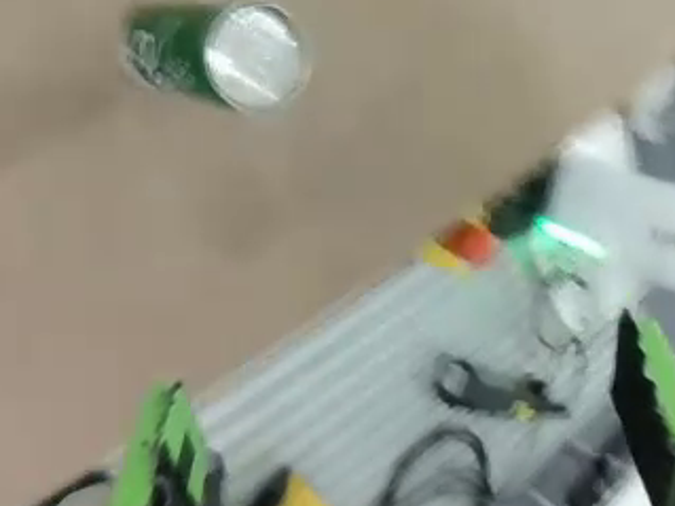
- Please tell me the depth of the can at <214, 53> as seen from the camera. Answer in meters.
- About 0.339 metres.
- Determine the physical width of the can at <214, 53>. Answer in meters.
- About 0.047 metres.
